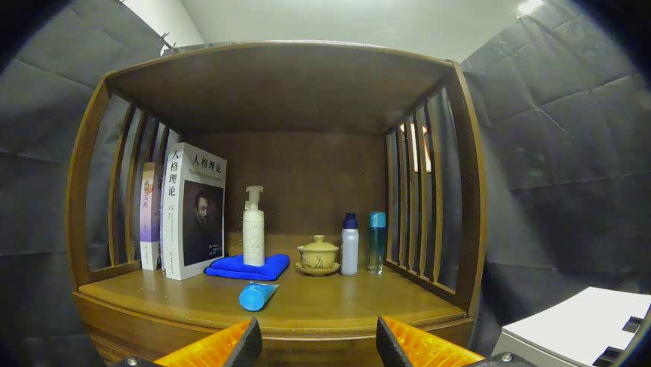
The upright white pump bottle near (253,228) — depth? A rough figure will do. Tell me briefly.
Depth: 46 centimeters.
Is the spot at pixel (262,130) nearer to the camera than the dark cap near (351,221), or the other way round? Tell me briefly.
I'd say the dark cap near (351,221).
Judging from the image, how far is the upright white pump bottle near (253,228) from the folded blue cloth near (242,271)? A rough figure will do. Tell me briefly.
~10 centimeters
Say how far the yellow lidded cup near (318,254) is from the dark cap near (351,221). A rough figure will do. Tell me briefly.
Around 9 centimeters.
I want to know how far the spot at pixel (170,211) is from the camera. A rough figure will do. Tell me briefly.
Depth: 35 centimeters.
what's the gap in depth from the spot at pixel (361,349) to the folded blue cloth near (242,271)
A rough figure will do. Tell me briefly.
by 21 centimeters
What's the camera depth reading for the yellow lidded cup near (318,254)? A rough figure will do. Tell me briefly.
Looks like 44 centimeters.
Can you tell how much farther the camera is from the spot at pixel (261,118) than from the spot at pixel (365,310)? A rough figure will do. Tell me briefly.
25 centimeters farther.
